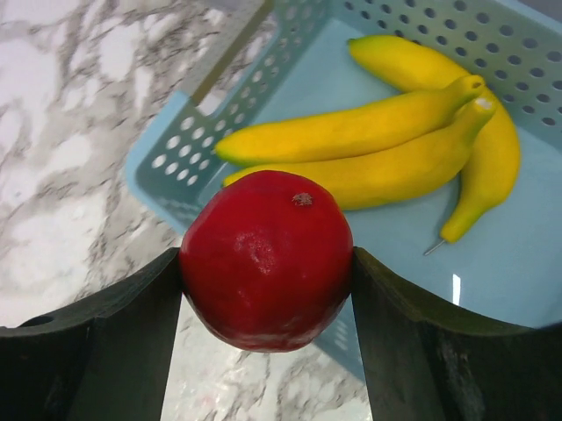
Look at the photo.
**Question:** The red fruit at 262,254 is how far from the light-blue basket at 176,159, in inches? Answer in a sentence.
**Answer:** distance from the light-blue basket at 176,159 to the red fruit at 262,254 is roughly 5.3 inches

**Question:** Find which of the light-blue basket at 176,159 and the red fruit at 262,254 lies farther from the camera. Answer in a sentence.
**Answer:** Of the light-blue basket at 176,159 and the red fruit at 262,254, the more remote from the camera is the light-blue basket.

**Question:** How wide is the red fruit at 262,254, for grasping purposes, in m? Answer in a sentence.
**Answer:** To grasp the red fruit at 262,254, the gripper must open about 0.064 metres.

